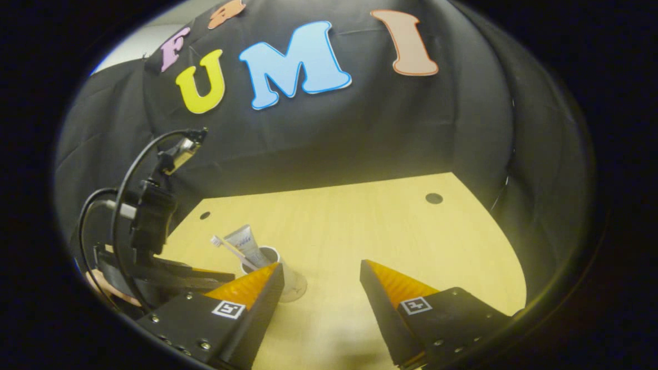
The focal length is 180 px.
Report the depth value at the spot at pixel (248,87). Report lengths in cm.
50.2
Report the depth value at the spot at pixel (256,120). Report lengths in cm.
56.4
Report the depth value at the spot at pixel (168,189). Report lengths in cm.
81.5
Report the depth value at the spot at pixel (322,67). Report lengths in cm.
41.5
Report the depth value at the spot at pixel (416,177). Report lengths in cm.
58.2
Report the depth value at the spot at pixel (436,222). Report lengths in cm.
38.1
